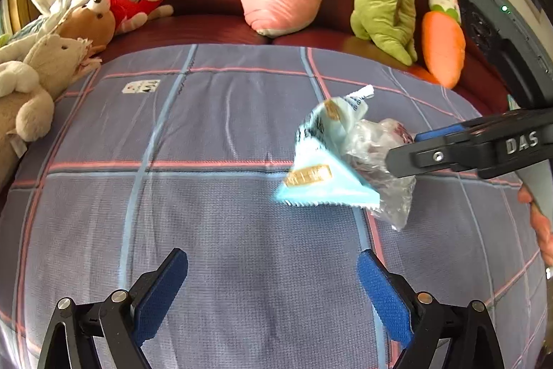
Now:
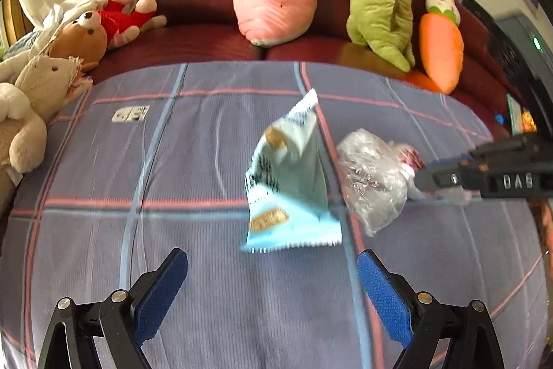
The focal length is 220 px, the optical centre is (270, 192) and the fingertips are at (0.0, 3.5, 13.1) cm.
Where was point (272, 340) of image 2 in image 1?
[282, 301]
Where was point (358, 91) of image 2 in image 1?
[362, 76]
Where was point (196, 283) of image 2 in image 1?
[204, 241]
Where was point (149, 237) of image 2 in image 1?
[157, 195]
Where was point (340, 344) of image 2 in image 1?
[353, 308]
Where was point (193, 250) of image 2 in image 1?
[203, 207]
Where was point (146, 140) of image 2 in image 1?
[157, 109]
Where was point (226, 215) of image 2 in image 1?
[237, 175]
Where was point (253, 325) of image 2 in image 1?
[262, 285]
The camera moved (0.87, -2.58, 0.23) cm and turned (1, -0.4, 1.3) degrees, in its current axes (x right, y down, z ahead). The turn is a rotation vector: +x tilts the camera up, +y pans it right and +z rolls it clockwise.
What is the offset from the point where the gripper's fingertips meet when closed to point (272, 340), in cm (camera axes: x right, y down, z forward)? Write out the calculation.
In image 1: (282, 301)
Lens distortion: too large to triangulate
Depth ≈ 11.6 cm
Right of the camera ≈ 0.1 cm
Down from the camera ≈ 9.3 cm
Offset = (right, down, depth) − fingertips = (0.1, 9.3, 11.6) − (0.0, 3.5, 13.1) = (0.1, 5.8, -1.5) cm
Between the fingers? no
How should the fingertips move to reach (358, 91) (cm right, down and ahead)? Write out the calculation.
In image 1: (362, 76)
Lens distortion: too large to triangulate
Depth ≈ 27.6 cm
Right of the camera ≈ 12.7 cm
Down from the camera ≈ -14.6 cm
Offset = (right, down, depth) − fingertips = (12.7, -14.6, 27.6) − (0.0, 3.5, 13.1) = (12.7, -18.1, 14.5) cm
Between the fingers? no
